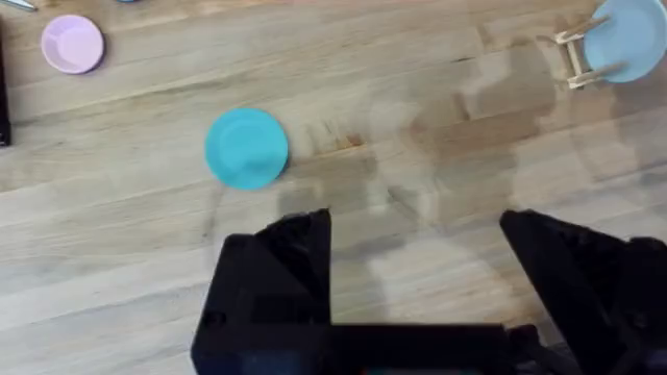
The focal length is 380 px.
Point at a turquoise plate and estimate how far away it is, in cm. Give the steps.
Pixel: (247, 148)
Edge pixels: (204, 148), (288, 148)
Size in the image = 288 - 204 = 84 px
Real size: about 11.7 cm
Distance = focal length * real size / size in the image = 380 * 11.7 / 84 = 52.9 cm
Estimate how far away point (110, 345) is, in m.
0.531
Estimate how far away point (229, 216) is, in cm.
54.2
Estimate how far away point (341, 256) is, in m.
0.552
